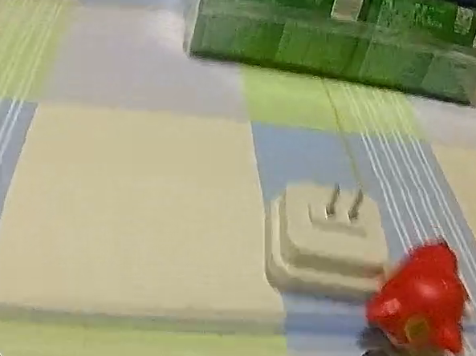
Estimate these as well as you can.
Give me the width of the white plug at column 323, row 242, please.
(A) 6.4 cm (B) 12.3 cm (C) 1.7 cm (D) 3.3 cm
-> A
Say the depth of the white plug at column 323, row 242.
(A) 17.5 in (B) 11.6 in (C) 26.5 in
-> B
